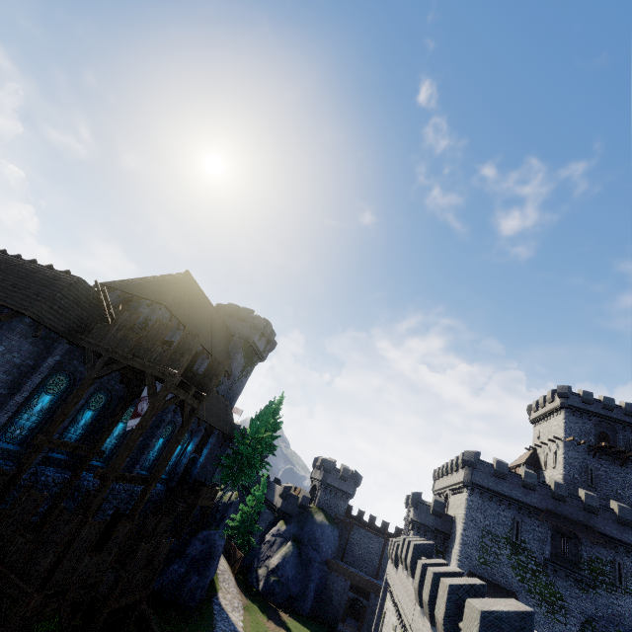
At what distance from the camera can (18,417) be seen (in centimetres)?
1512

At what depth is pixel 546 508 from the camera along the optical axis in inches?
1378

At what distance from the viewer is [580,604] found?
31.0 m

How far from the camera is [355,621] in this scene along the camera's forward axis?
4034 cm

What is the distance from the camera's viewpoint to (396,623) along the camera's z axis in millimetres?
23781

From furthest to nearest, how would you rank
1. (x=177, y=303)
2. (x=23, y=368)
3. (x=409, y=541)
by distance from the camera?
(x=177, y=303) > (x=409, y=541) > (x=23, y=368)

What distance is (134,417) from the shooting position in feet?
53.0

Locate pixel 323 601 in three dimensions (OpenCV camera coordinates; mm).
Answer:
(924, 35650, 39406)

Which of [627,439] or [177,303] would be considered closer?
[177,303]

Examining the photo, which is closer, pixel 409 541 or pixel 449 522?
pixel 409 541

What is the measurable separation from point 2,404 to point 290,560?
128 feet

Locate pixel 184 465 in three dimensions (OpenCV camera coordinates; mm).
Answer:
(-11851, 13449, 28406)

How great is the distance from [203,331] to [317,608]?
122 ft

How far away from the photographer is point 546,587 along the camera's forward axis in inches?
1259

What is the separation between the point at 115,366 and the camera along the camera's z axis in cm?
1466

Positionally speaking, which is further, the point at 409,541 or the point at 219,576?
the point at 219,576

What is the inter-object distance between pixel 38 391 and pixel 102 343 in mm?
4129

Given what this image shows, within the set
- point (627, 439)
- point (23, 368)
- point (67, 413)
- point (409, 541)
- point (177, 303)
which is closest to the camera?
point (67, 413)

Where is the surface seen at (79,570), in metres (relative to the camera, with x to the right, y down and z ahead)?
(-8.83, 9.49, 11.80)

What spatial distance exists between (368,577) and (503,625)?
43.5 metres

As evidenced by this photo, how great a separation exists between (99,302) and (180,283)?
10586 millimetres

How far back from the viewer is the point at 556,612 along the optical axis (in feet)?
101

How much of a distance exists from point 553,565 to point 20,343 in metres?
48.4
